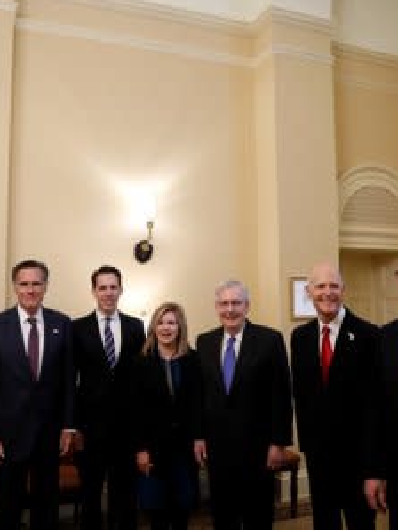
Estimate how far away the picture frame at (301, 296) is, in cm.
464.1
